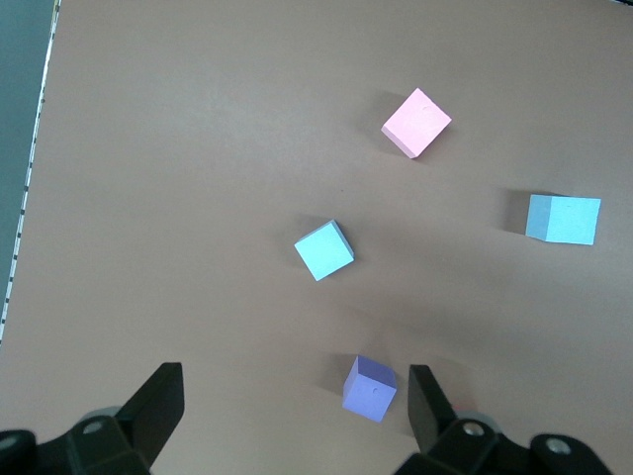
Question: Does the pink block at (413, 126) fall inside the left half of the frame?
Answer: no

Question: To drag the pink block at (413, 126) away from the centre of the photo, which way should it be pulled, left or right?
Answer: right

